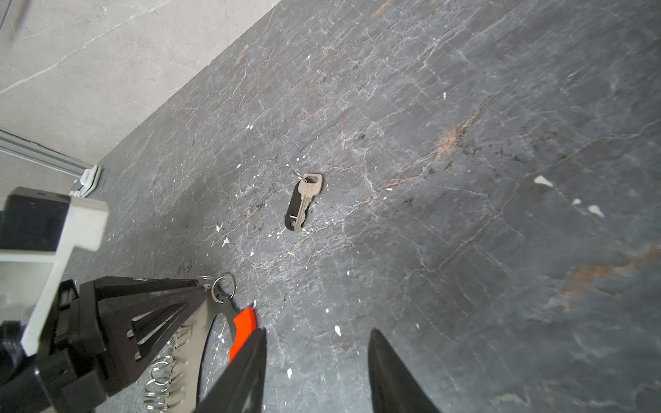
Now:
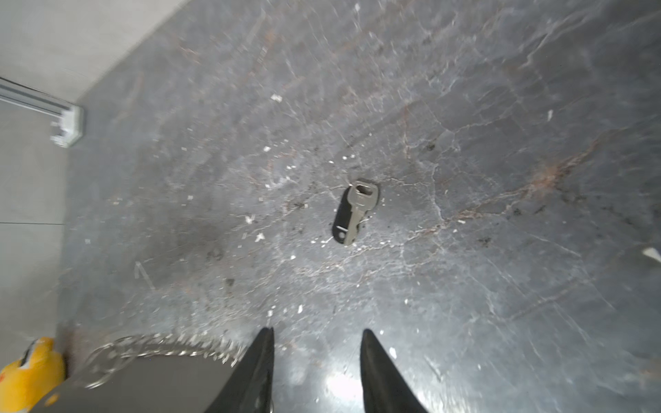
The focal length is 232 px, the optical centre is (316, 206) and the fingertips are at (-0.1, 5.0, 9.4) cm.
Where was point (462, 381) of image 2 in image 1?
[404, 346]
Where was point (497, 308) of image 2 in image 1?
[426, 260]
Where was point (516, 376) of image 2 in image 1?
[453, 327]
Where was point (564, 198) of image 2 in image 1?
[465, 152]
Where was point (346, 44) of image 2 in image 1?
[301, 81]
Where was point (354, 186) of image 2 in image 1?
[303, 178]
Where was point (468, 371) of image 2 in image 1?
[408, 333]
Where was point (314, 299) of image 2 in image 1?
[268, 291]
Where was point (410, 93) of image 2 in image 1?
[345, 102]
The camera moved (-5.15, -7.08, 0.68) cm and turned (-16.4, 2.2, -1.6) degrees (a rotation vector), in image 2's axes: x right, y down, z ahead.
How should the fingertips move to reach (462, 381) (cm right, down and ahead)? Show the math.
Match in image 1: (404, 346)
Lens distortion: small
With the camera's turn undone = (404, 346) rotated by (16.4, -2.2, 1.6) degrees = (382, 268)
Disparity in y = 268 - 381 = -113 px
Pixels from centre = 268 - 206 = 62 px
Depth = (focal length * move down - pixels from centre * move ahead) / disparity = (232 * (-7.08) - 62 * 0.68) / (-113) = (-1642.56 - 42.16) / (-113) = -1684.72 / (-113) = 14.9 cm
Right of the camera: about 9.5 cm
Down from the camera: about 10.6 cm
From the fingertips = (right, down, depth) - fingertips = (9.5, 10.6, 14.9) - (-0.1, 5.0, 9.4) = (9.6, 5.6, 5.5) cm
Is that point where the fingertips would close? no
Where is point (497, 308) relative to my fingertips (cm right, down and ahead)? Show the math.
Match in image 1: (426, 260)
Lens distortion: small
With the camera's turn undone = (426, 260) rotated by (16.4, -2.2, 1.6) degrees = (412, 195)
Disparity in y = 195 - 308 = -113 px
Pixels from centre = 195 - 206 = -11 px
Depth = (focal length * move down - pixels from centre * move ahead) / disparity = (232 * (-7.08) - (-11) * 0.68) / (-113) = (-1642.56 - (-7.48)) / (-113) = -1635.08 / (-113) = 14.5 cm
Right of the camera: about 11.4 cm
Down from the camera: about 6.0 cm
From the fingertips = (right, down, depth) - fingertips = (11.4, 6.0, 14.5) - (-0.1, 5.0, 9.4) = (11.5, 1.0, 5.1) cm
Is that point where the fingertips would close? no
